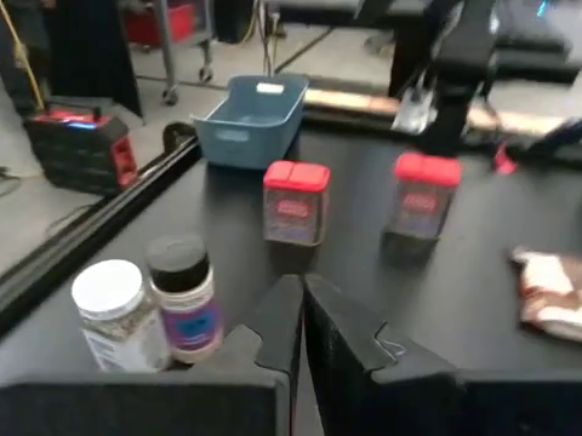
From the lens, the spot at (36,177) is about 218.3 cm away.
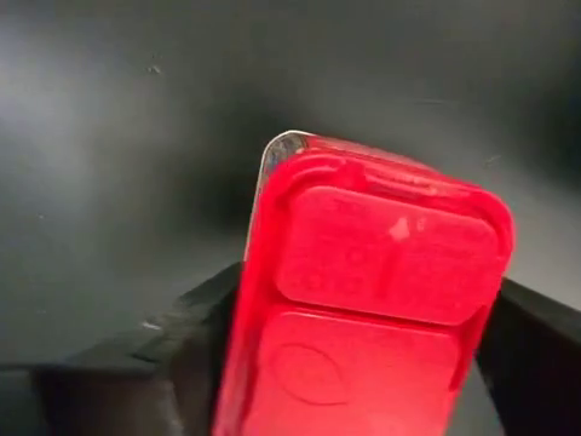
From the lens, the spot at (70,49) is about 13.6 cm away.
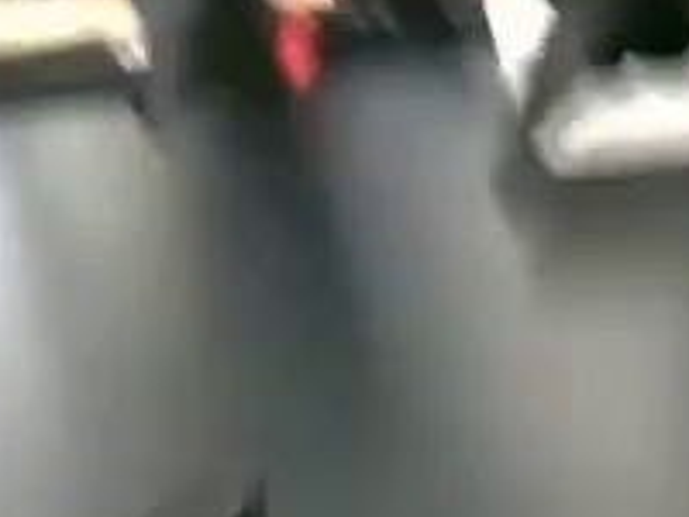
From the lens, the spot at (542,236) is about 56.6 cm away.
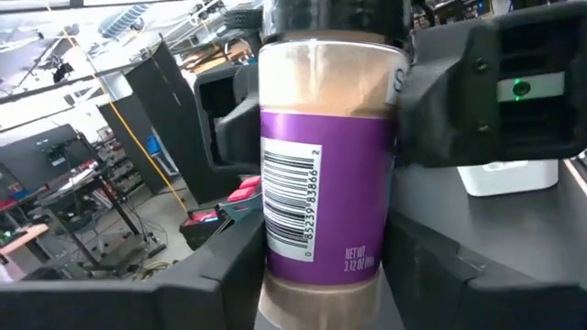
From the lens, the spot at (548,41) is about 9.5 cm away.
